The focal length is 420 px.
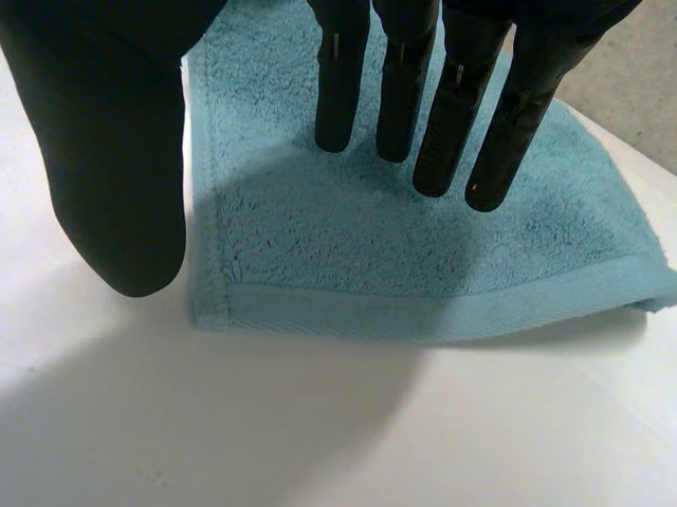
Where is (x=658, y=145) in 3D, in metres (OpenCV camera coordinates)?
(0.433, -0.141, 0.552)

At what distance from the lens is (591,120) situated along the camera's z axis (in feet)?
1.890

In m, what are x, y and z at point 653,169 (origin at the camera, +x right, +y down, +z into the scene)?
(0.413, -0.105, 0.535)

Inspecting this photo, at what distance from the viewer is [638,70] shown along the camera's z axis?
53.5cm

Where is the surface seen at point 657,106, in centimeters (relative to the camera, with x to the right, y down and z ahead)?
(42.0, -18.8, 53.8)

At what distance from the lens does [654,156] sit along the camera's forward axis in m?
0.559

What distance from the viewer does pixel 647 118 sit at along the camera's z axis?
548 millimetres

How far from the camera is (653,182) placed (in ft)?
1.650

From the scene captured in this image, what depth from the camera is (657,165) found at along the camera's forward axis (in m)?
0.552

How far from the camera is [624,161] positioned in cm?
51.4

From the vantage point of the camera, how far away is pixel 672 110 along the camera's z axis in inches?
20.91

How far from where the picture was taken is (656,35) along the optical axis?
51.4 centimetres
